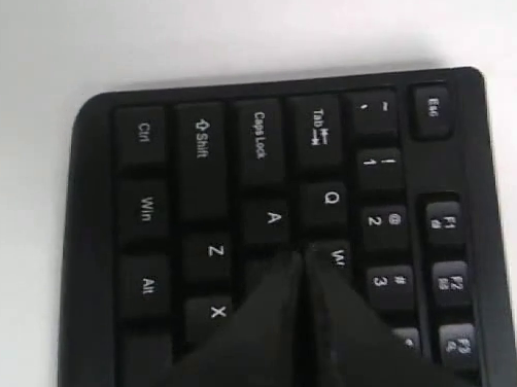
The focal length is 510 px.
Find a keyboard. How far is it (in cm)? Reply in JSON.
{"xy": [365, 170], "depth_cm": 16.2}
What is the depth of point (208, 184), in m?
0.161
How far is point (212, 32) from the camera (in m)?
0.189
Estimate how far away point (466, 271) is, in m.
0.159
